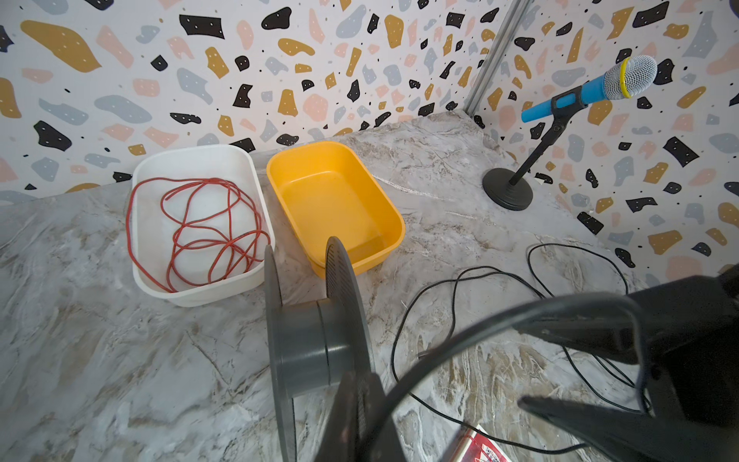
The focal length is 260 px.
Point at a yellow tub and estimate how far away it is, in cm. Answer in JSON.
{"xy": [335, 201], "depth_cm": 49.3}
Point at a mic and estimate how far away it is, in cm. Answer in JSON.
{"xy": [627, 79], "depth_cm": 37.2}
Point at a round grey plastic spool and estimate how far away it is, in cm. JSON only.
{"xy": [316, 332], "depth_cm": 21.9}
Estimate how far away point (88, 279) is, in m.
0.354
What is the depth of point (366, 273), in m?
0.431
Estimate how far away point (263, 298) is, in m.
0.381
